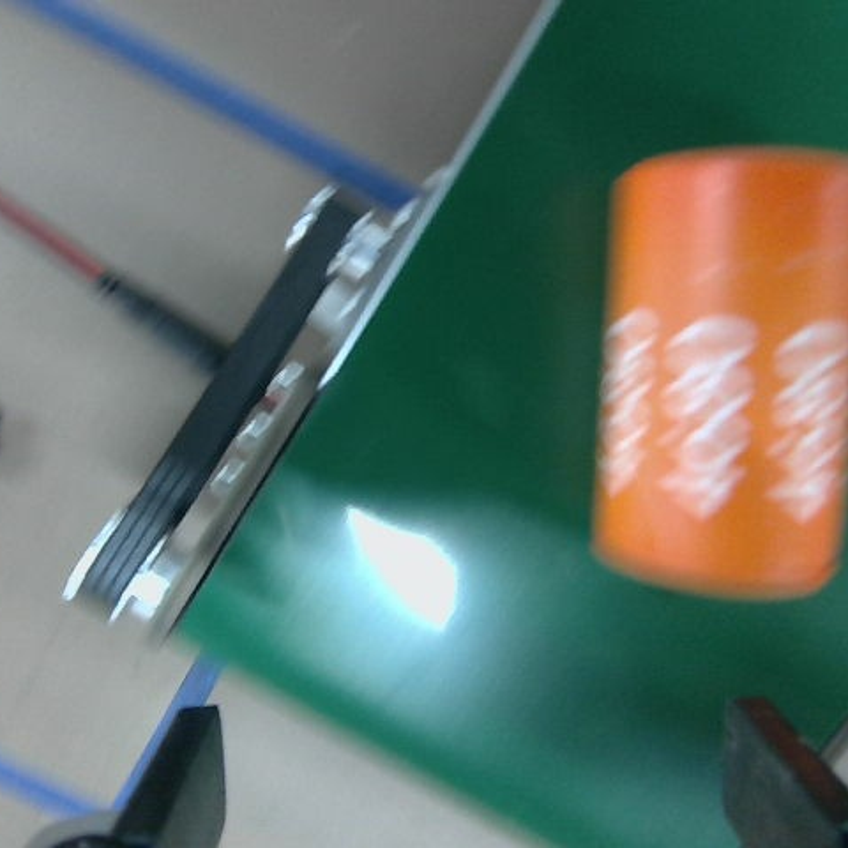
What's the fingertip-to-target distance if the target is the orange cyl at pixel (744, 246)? 0.103 meters
